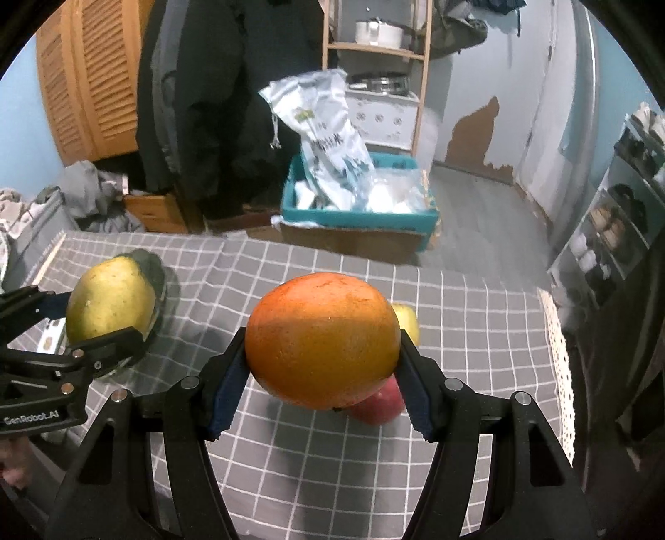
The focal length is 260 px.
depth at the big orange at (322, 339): 3.2 inches
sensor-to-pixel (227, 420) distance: 2.7 inches
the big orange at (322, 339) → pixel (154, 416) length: 2.4 inches
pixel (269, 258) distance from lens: 15.7 inches
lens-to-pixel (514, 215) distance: 46.2 inches
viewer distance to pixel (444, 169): 57.2 inches
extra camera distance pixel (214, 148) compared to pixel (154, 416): 19.7 inches
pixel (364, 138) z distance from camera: 27.2 inches
